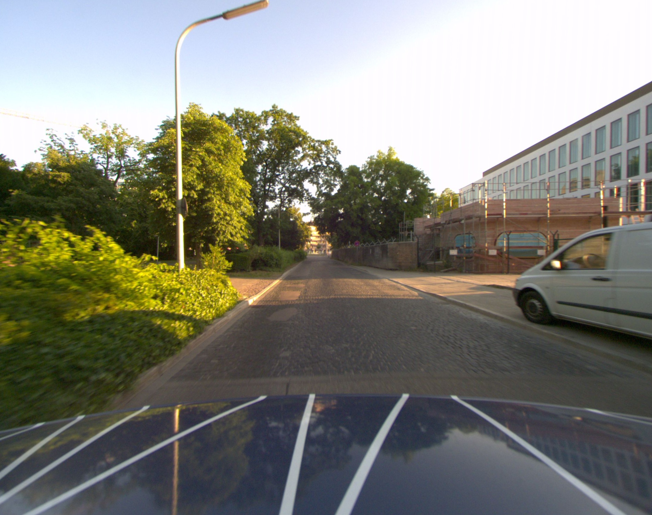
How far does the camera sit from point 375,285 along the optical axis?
1387cm

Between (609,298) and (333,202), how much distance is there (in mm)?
38610

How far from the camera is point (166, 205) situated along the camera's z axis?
16.6 meters

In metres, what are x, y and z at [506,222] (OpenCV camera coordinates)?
(11.46, -2.26, 18.25)

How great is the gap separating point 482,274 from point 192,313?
58.9 feet

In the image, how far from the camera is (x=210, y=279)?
8445 millimetres

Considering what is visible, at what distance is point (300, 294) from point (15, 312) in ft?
28.1

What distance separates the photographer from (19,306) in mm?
3296

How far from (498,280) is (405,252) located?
283 inches

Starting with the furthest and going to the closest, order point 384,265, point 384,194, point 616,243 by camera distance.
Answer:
1. point 384,194
2. point 384,265
3. point 616,243

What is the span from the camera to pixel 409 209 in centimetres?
4155

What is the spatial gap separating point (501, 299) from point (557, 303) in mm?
4240

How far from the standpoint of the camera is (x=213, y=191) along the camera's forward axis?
17.2m

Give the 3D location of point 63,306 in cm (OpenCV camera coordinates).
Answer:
(-364, 68, 365)

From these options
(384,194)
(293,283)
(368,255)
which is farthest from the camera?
(384,194)

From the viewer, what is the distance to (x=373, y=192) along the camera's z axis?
46.8 meters

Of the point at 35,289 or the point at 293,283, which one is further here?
the point at 293,283

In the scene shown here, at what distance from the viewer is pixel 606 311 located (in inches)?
171

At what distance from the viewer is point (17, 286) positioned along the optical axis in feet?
11.9

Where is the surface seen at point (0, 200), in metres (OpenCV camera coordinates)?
(-32.98, -5.73, 26.29)

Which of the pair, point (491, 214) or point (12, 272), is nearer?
point (12, 272)

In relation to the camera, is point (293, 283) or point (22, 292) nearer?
point (22, 292)

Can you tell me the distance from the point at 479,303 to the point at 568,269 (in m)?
3.54
